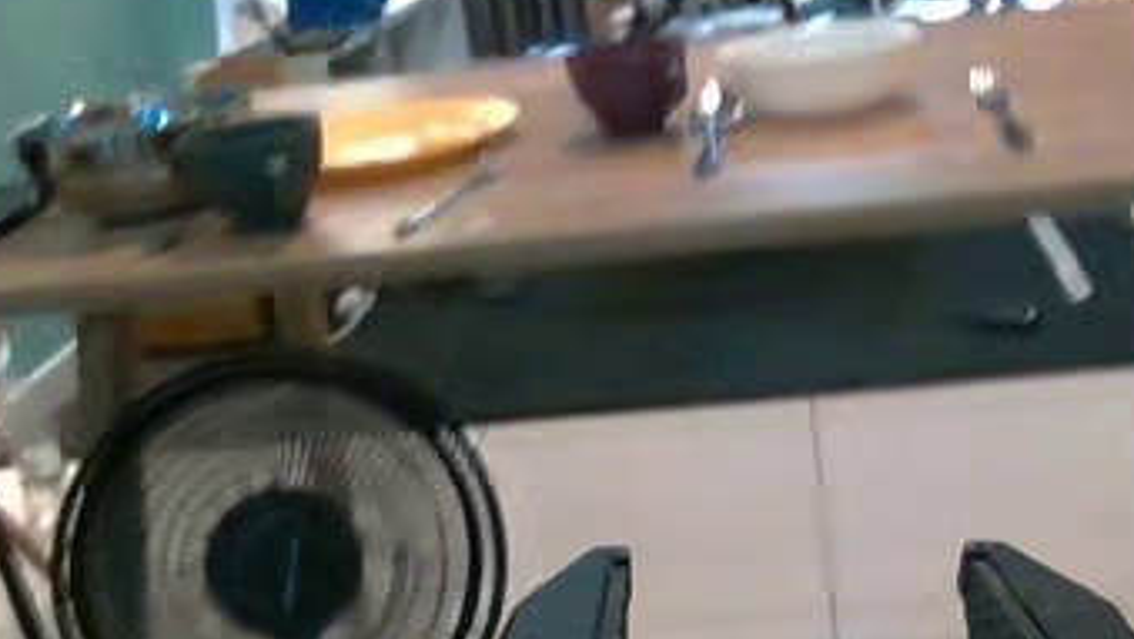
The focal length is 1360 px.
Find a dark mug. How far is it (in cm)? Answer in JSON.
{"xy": [262, 162], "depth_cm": 83.6}
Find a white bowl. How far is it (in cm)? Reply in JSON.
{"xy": [824, 61], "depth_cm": 90.1}
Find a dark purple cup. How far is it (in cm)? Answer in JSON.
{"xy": [627, 81], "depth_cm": 92.5}
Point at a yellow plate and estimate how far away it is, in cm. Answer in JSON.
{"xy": [389, 135], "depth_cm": 99.1}
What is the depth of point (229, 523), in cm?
97.6
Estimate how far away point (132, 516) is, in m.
0.96
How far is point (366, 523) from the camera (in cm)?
97.5
